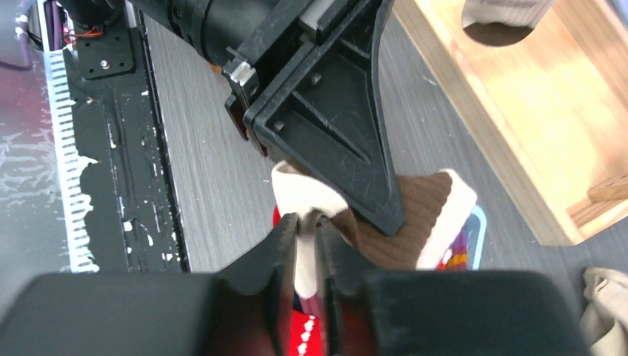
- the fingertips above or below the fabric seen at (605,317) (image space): Above
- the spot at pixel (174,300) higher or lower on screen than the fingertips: Lower
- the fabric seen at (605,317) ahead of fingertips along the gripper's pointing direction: 3.2 centimetres
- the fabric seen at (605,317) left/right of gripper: Right
